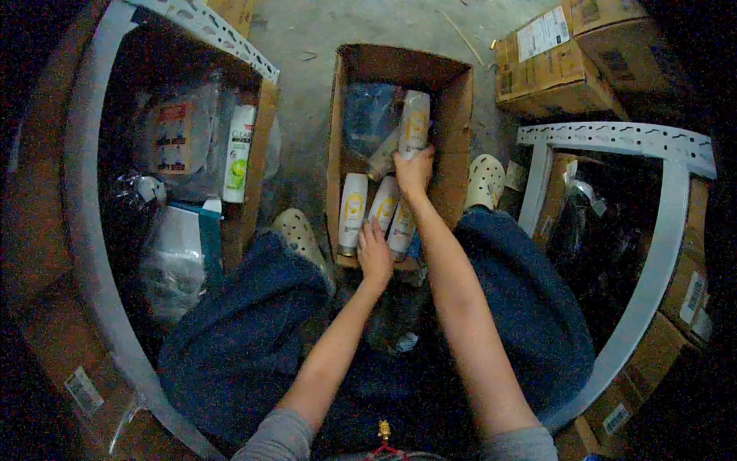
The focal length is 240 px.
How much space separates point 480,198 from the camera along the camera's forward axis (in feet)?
1.539

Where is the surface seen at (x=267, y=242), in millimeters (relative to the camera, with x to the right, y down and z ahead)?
(-189, 7, 441)

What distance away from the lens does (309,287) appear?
481 millimetres

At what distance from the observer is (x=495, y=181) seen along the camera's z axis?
1.554ft

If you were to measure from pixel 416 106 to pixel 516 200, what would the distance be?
32.5cm

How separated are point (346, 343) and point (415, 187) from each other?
0.268m

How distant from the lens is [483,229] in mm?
425

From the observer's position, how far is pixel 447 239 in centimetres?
30.1

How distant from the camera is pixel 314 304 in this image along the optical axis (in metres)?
0.475

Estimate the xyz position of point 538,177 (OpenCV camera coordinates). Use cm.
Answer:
(39.5, -14.0, 41.2)

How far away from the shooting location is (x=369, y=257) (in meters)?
0.453

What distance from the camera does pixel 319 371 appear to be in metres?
0.281

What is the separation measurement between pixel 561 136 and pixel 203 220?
2.328 feet

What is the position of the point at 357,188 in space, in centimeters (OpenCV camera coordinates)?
(-1.2, -10.8, 49.9)

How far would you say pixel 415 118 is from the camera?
1.308ft
